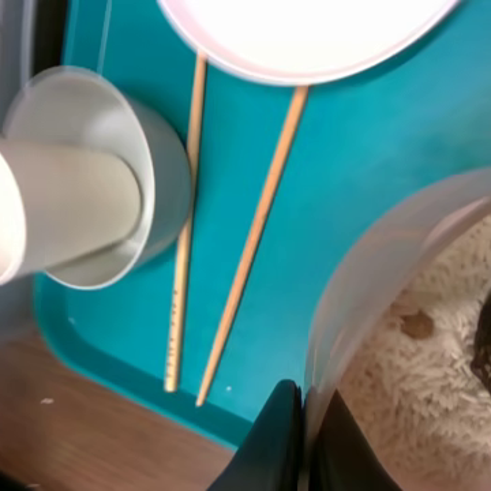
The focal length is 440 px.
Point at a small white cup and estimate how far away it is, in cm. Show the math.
Position in the image: (33, 203)
Edges: (17, 275), (41, 144)
Span in pixels = √((41 - 17)² + (275 - 144)²) = 133 px
Physical span ≈ 6.7 cm
Depth = focal length · physical span / span in pixels = 440 · 6.7 / 133 = 22.2 cm
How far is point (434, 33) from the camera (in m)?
0.222
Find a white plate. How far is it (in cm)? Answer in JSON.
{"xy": [278, 41], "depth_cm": 23.6}
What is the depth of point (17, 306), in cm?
31.6
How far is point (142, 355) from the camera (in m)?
0.312
